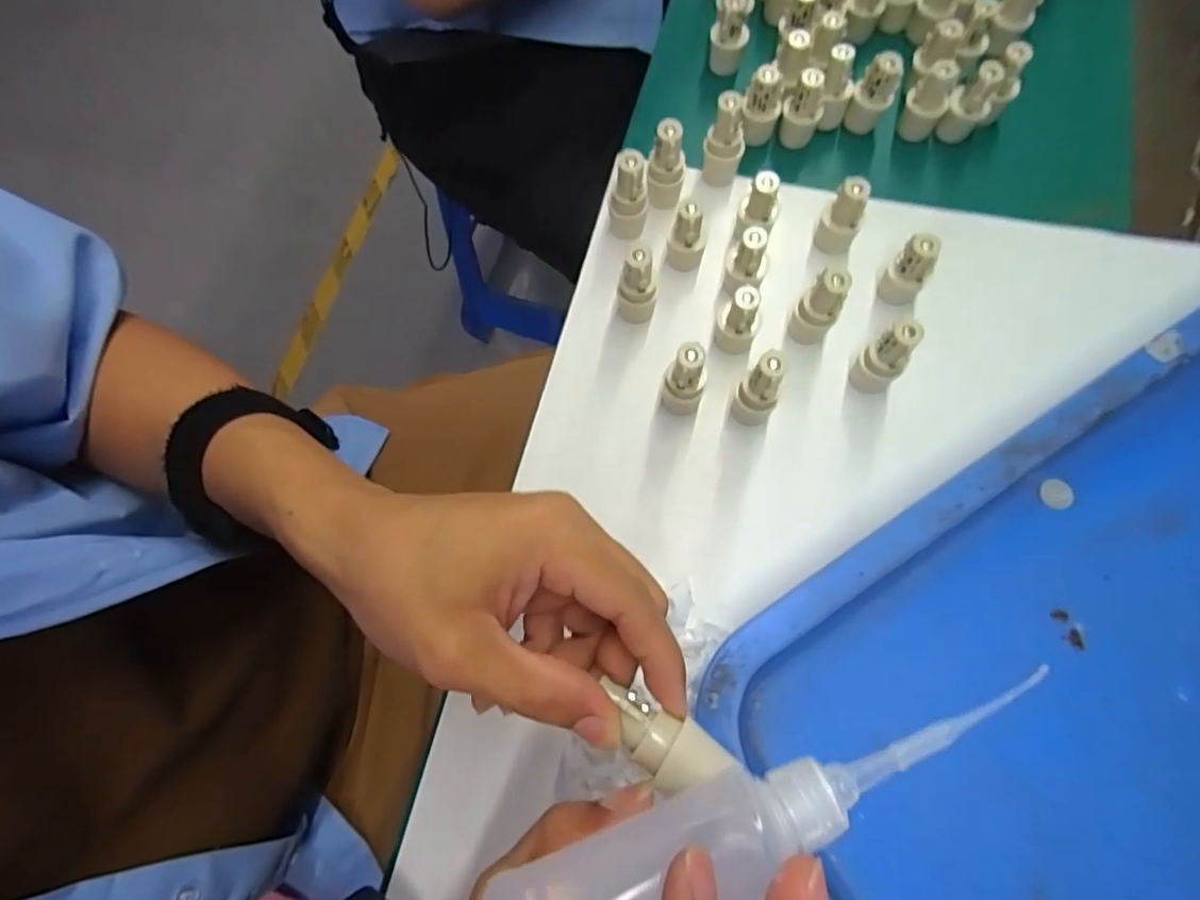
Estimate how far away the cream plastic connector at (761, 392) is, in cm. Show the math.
Edge pixels: (781, 353), (738, 422)
Real span ≈ 4.1 cm
Span in the image = √((781 - 738)² + (422 - 353)²) = 81 px
Focal length ≈ 600 px
Depth = focal length × real span / span in the image = 600 × 4.1 / 81 = 30.4 cm
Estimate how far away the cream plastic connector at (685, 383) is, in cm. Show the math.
Edge pixels: (694, 342), (676, 415)
Real span ≈ 3.9 cm
Span in the image = √((694 - 676)² + (415 - 342)²) = 75 px
Depth = focal length × real span / span in the image = 600 × 3.9 / 75 = 31.2 cm
